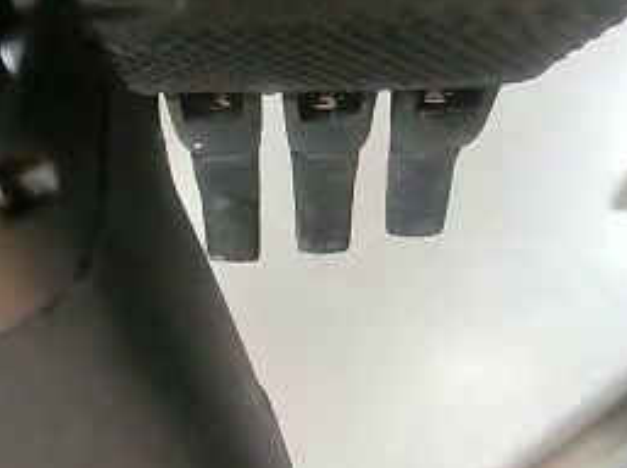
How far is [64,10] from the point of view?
0.185ft

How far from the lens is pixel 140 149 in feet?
0.205

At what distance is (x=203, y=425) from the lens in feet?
0.215

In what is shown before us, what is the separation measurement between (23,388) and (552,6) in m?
0.051

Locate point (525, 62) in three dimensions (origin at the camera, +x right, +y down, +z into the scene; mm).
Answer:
(18, -14, 69)

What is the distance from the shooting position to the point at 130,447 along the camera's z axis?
61 millimetres

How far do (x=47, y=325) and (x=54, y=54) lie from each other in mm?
19

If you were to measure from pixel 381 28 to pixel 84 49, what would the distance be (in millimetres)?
23

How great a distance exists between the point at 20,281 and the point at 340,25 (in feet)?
0.104

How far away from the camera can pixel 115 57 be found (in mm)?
64

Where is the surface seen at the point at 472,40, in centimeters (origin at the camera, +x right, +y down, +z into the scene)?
(1.3, -1.5, 6.6)

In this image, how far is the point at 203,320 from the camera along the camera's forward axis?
0.067 meters

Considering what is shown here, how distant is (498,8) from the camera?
6.3 cm

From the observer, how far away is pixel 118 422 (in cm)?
6.0

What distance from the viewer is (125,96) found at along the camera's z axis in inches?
2.48

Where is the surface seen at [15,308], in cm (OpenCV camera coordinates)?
(-2.2, 0.5, 5.3)
